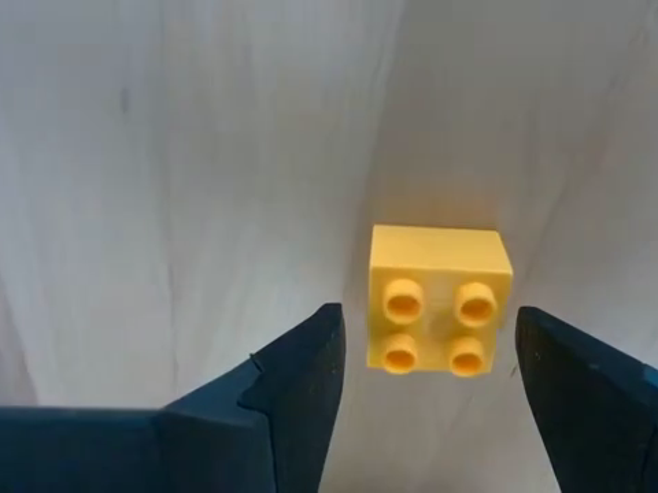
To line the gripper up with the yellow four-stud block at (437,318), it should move 1 mm to the right and 6 mm up.
